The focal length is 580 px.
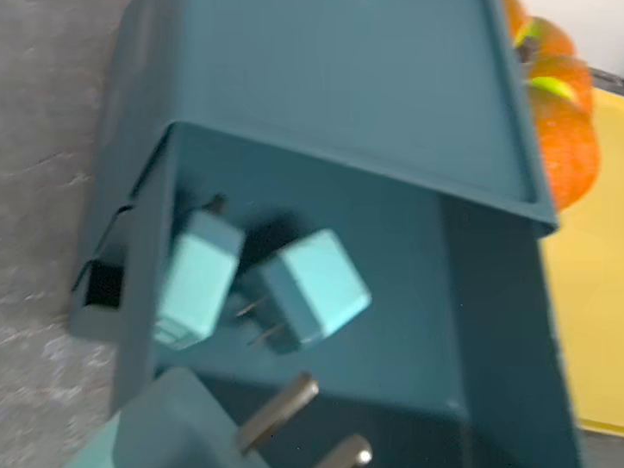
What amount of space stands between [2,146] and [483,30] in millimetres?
324

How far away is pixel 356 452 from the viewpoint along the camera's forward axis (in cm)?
9.4

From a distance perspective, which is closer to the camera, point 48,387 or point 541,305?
point 541,305

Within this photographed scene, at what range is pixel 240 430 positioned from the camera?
0.093 m

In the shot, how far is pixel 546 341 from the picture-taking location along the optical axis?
0.966 ft

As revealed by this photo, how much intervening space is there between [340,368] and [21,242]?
0.233 m

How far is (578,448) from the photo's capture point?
0.909 feet

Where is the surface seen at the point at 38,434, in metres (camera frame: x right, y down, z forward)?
(-0.171, 0.119, 0.343)

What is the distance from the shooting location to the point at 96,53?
1.515ft

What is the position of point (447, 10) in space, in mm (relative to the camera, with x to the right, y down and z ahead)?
(68, -112, 327)

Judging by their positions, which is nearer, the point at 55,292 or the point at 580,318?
the point at 55,292

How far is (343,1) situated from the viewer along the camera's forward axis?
28.9 centimetres

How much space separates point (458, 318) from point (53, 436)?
0.246 metres

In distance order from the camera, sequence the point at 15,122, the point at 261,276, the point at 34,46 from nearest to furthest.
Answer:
the point at 261,276
the point at 15,122
the point at 34,46

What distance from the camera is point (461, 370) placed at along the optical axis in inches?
13.09

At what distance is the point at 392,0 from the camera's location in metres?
0.308

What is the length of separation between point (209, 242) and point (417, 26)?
157mm

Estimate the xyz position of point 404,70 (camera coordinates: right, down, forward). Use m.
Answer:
(0.041, -0.074, 0.291)

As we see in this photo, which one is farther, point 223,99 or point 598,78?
point 598,78

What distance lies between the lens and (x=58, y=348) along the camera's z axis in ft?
1.202

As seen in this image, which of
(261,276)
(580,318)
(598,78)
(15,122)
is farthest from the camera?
(598,78)

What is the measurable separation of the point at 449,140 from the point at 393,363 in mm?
105

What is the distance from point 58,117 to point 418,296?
28.8 cm
